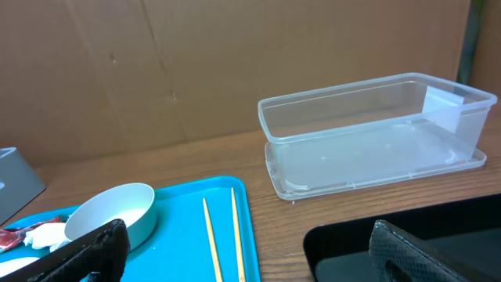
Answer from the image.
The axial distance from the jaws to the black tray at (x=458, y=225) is 5.6 inches.
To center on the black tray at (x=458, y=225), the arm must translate right.
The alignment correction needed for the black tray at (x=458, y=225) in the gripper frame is 9.0 inches right and 5.1 inches down.
